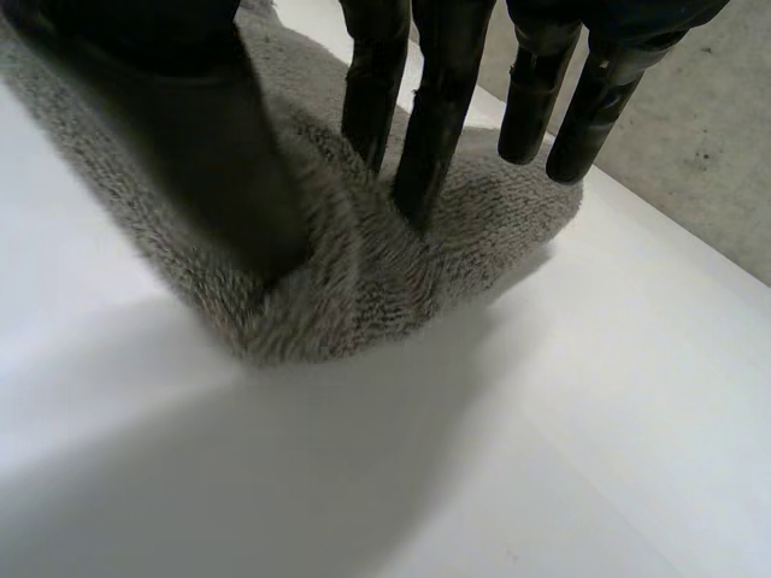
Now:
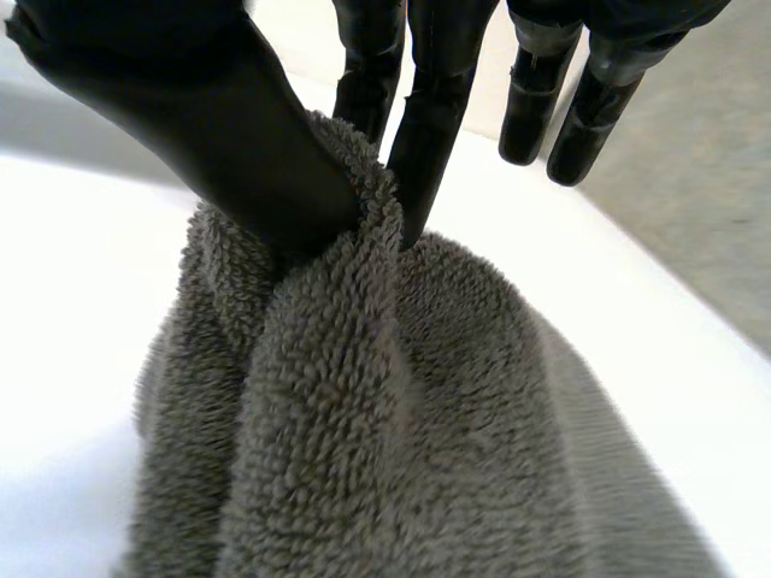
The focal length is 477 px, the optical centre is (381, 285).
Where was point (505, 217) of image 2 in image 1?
out of view
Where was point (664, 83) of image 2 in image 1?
out of view
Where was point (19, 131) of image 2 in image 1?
out of view
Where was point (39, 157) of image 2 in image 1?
out of view
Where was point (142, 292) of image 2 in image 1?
out of view
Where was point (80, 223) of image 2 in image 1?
out of view
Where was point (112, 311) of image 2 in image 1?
out of view
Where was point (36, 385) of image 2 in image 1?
out of view
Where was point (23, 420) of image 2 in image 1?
out of view
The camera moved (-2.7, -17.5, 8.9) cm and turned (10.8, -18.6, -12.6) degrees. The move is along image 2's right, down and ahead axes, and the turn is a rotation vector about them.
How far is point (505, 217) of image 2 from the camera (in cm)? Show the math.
Same point in image 1: out of view, so can't triangulate
Estimated depth ≈ 56.8 cm
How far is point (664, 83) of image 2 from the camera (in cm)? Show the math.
Same point in image 1: out of view, so can't triangulate
Estimated depth ≈ 67.5 cm
